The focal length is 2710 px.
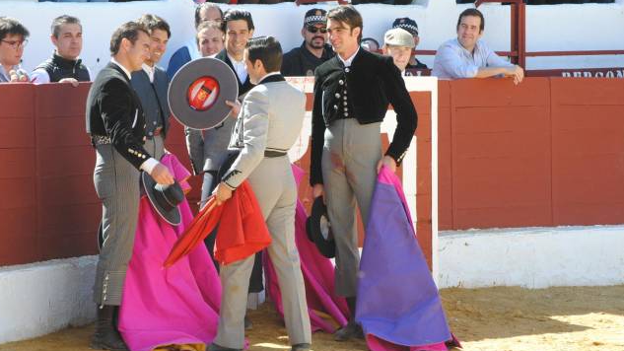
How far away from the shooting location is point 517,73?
17.3 metres

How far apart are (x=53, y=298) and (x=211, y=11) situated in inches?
130

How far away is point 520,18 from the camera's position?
2095 centimetres

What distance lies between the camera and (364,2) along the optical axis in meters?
21.5

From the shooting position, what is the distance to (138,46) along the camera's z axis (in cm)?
1224

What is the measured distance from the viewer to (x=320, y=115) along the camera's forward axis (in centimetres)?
1328

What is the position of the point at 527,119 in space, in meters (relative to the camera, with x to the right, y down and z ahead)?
(1.42, -0.37, 17.84)

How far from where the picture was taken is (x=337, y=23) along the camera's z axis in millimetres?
12979

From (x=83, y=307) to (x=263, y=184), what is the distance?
201 cm

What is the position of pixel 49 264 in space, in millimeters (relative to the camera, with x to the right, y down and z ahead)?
(-1306, 444, 13477)

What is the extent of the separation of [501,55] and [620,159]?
102 inches

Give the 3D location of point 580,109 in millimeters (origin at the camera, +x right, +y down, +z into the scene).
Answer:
(1806, -441, 18218)

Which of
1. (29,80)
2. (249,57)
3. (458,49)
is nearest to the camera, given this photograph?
(249,57)

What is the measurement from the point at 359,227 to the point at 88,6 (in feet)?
9.70

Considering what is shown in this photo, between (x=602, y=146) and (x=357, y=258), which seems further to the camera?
(x=602, y=146)

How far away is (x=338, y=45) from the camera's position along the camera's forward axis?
1307 centimetres

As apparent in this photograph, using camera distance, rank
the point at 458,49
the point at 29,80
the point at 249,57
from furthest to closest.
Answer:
the point at 458,49 → the point at 29,80 → the point at 249,57

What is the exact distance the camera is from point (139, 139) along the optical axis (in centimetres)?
1223

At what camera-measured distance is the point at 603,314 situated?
51.4 ft

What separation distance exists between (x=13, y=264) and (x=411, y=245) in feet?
6.45

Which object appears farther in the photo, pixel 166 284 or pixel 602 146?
pixel 602 146

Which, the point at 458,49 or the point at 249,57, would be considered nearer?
the point at 249,57

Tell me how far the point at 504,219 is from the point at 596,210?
3.06 ft
